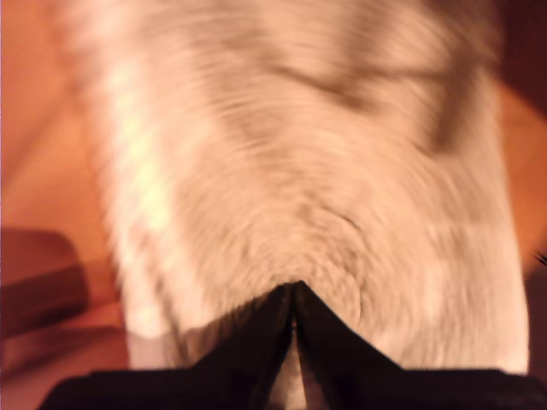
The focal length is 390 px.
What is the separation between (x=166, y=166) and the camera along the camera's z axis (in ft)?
0.377

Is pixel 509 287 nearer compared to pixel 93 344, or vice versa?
pixel 93 344

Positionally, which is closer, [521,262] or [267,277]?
[267,277]

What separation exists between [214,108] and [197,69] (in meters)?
0.012

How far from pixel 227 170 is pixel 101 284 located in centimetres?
5.0

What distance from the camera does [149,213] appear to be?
0.114 metres

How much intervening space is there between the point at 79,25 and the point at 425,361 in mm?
165

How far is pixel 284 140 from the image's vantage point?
0.127 meters

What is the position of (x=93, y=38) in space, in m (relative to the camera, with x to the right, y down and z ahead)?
(-0.051, -0.047, 0.104)

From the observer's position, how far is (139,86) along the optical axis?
110 mm

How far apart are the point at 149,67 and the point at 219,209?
46 millimetres

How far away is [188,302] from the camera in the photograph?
4.66 inches

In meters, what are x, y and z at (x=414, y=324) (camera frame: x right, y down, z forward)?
(0.051, 0.043, 0.151)

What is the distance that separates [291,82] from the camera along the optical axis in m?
0.127

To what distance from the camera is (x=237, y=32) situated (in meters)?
0.118

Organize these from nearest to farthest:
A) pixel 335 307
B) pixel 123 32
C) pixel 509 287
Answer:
pixel 123 32 → pixel 335 307 → pixel 509 287

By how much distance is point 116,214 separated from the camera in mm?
111

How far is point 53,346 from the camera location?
108 mm

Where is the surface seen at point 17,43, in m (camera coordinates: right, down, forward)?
(-0.069, -0.044, 0.100)

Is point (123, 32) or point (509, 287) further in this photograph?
point (509, 287)

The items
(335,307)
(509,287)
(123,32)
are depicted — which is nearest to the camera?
(123,32)

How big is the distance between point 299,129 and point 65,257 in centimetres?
8.0

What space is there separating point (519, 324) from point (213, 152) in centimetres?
15.8
